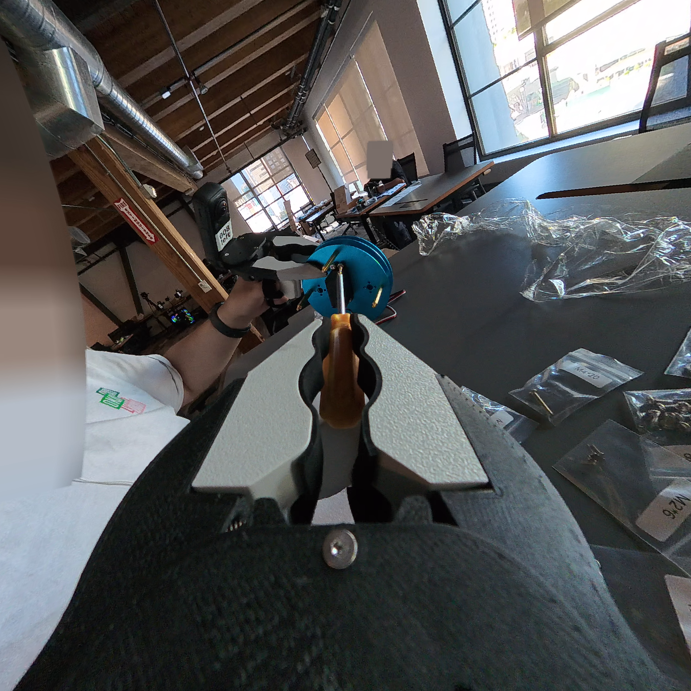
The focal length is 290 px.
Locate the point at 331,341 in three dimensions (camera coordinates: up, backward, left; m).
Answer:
(0.002, -0.133, 0.006)

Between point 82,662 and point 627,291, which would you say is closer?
point 82,662

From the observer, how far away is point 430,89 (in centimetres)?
420.7

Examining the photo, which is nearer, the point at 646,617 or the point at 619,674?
the point at 619,674

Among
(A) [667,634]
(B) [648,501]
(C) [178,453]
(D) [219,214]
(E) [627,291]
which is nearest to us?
(C) [178,453]

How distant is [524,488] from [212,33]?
5492 millimetres

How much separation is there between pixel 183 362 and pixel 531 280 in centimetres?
53.1

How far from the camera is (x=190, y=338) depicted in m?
0.516

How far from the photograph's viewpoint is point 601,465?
0.153 meters

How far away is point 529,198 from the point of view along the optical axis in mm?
461

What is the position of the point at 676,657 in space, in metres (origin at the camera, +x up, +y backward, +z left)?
(-0.108, -0.102, -0.114)

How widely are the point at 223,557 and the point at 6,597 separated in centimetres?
25.2

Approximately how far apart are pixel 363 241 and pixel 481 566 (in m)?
0.336

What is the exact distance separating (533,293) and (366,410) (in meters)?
0.272

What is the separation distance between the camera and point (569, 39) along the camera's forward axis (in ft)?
9.345

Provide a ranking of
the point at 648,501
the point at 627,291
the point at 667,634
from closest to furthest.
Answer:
the point at 667,634, the point at 648,501, the point at 627,291

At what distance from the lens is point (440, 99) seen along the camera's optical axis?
4182mm

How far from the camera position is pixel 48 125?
1.902 metres

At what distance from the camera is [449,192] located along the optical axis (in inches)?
94.90

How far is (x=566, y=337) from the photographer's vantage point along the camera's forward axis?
22.8 cm

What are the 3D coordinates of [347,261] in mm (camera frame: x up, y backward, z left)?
(100, -348, -2)

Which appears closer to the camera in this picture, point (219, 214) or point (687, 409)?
point (687, 409)

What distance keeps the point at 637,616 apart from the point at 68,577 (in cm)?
31.9
